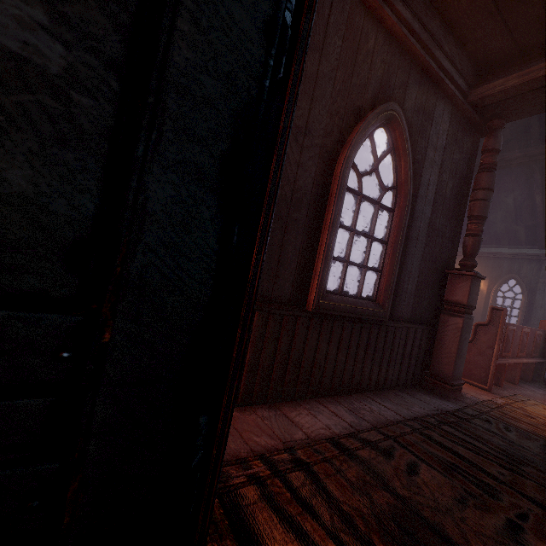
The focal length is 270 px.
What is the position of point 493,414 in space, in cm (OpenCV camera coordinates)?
(260, 167, 322)

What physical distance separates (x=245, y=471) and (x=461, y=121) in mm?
4687

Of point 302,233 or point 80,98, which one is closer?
point 80,98

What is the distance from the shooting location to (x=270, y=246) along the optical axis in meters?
2.27

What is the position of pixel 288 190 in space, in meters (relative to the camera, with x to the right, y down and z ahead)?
(0.13, -0.70, 2.31)

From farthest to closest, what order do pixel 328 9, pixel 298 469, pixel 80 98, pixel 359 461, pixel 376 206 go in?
pixel 376 206 → pixel 328 9 → pixel 359 461 → pixel 298 469 → pixel 80 98

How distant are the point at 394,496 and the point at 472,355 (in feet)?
12.8

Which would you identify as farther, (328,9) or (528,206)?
(528,206)

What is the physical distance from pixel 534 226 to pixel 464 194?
9.78 m

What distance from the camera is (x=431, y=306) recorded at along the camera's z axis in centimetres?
380

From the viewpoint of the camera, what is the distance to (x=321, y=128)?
2.43 metres

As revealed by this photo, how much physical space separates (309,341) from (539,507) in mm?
1775

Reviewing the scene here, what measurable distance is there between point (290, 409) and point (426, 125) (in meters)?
3.53

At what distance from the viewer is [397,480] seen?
1.68m

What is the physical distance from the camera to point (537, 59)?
3.11 m

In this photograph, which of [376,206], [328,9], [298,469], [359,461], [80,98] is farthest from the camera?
[376,206]

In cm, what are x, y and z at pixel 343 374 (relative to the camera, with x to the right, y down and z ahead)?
(75, 108, 289)

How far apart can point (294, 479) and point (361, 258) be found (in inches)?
169

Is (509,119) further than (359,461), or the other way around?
(509,119)

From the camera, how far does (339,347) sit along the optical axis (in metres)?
2.82

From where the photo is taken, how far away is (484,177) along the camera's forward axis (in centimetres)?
367

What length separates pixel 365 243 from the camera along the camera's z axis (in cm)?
523

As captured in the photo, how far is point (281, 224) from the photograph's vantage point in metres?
2.31
